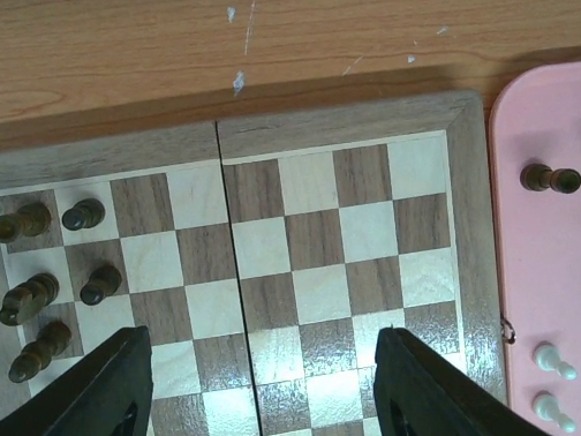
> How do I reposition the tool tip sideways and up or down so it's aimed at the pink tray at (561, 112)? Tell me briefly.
17.6 cm to the right and 0.3 cm up, roughly.
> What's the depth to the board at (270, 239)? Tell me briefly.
About 24.2 cm.
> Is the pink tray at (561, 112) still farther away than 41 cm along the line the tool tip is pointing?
nope
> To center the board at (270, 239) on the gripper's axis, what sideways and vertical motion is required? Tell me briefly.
You'd move 0.3 cm to the right and 5.3 cm down.
